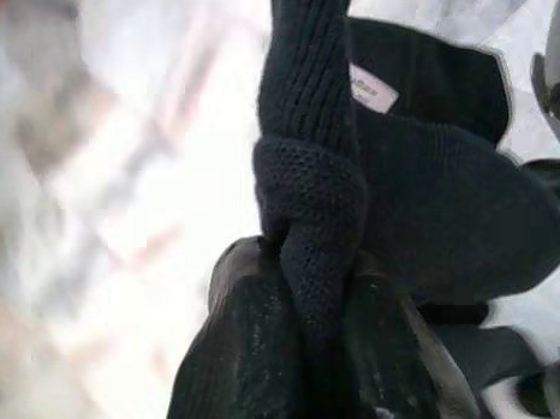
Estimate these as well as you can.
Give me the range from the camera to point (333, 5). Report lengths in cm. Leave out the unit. 7.3
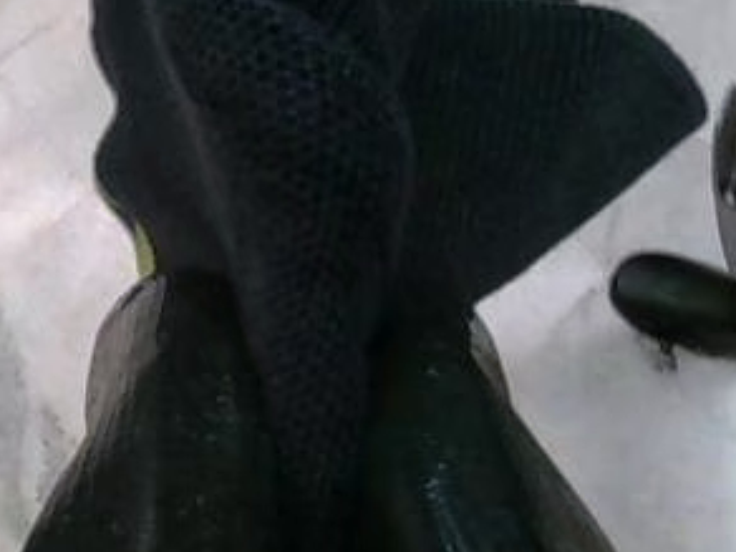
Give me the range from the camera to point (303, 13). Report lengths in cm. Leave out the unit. 6.2
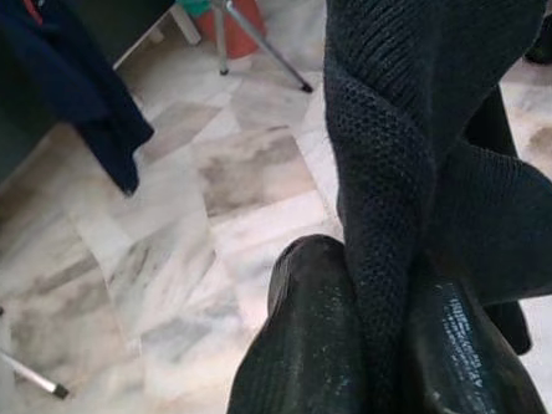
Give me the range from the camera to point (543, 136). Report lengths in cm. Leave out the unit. 108.7
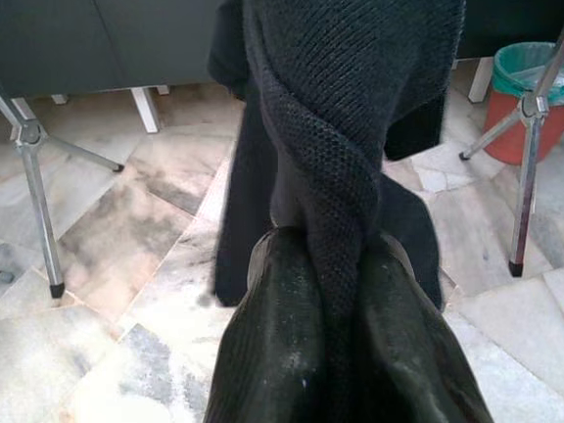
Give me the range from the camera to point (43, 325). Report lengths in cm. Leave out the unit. 85.8
